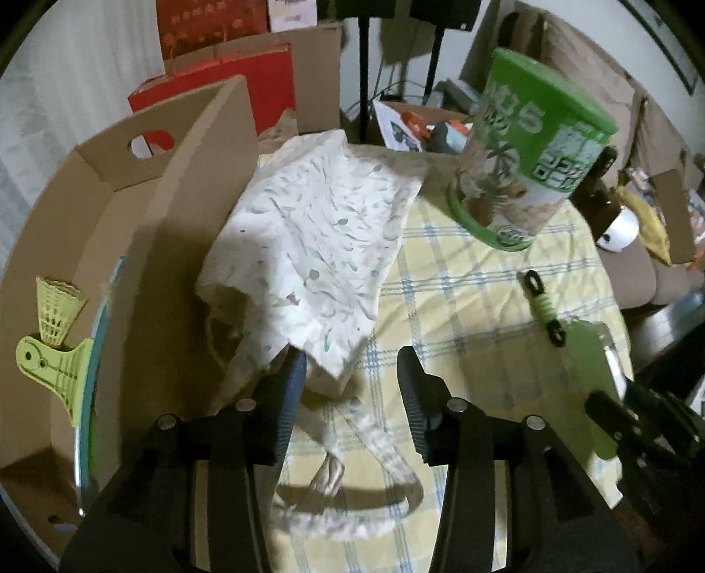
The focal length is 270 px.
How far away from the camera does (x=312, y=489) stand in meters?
0.12

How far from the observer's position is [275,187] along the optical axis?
13.7 cm

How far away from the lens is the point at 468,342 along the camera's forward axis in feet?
0.55

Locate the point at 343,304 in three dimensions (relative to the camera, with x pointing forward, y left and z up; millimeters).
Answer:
(135, 3, -10)

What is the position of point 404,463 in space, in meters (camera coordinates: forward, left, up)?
(0.129, -0.031, -0.103)

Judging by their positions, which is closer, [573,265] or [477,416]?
[477,416]

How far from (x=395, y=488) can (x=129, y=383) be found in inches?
5.60

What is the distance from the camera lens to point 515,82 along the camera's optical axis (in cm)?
10.4

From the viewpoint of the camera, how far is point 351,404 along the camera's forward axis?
0.14 m

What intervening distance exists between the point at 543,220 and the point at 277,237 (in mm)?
194

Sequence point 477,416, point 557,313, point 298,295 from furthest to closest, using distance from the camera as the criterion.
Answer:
point 557,313, point 298,295, point 477,416

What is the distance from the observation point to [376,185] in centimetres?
22.2

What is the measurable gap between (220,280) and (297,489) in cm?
12.2

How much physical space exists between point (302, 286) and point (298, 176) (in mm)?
83

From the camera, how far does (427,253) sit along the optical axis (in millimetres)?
199

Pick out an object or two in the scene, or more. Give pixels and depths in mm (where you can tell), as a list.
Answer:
- yellow shuttlecock (54, 309)
- open cardboard box (145, 247): 81 mm
- white leaf-print cloth bag (317, 247)
- green clip (53, 370)

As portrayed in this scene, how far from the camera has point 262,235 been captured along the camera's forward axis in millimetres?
115
